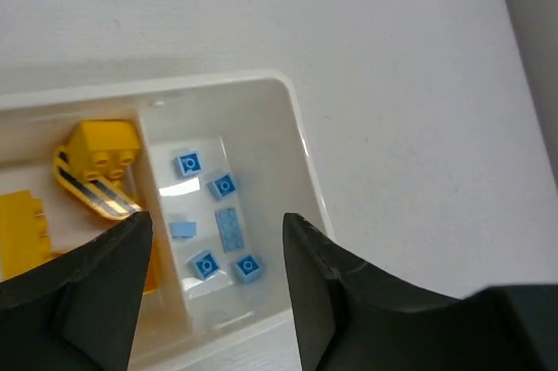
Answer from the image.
L/R offset to the white tray located at (215, 83) from the tips?
=> left by 0.6 centimeters
Could you work out how far sideways the hand needs to shift to line up with the yellow bricks located at (20, 223)?
A: right by 11.3 centimeters
B: left by 11.3 centimeters
=> B: left by 11.3 centimeters
Tell me whether the jaws would still fall short of the white tray located at (215, 83) once pushed 20 centimeters along their axis.
A: No
B: Yes
=> A: No
Are you pointing at the blue bricks located at (222, 186) closely enough that the miss is under 4.7 centimeters?
A: Yes
B: No
=> B: No
What advance is still needed to bring the fingertips level with the blue bricks located at (222, 186)?
A: 10.7 centimeters
B: 6.3 centimeters
C: 18.1 centimeters
=> A: 10.7 centimeters
How far must the jaws travel forward to reach the level of the yellow bricks located at (20, 223)?
A: 1.9 centimeters
B: 3.6 centimeters
C: 6.7 centimeters
=> B: 3.6 centimeters
